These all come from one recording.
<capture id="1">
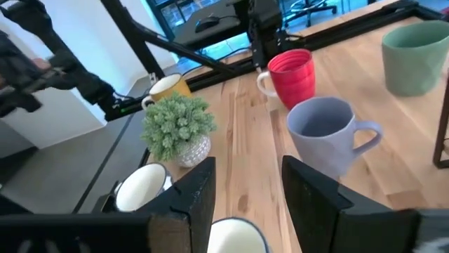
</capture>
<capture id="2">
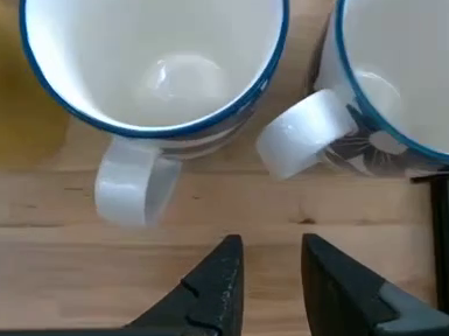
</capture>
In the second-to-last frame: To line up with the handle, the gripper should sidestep right.
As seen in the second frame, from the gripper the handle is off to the right.
